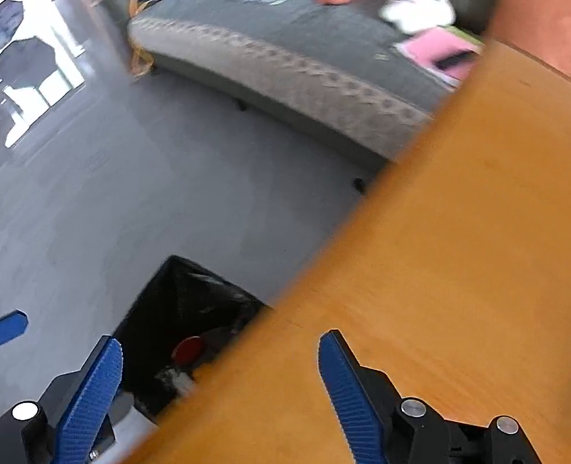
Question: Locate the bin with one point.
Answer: (186, 323)

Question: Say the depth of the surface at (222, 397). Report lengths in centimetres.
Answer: 21.1 cm

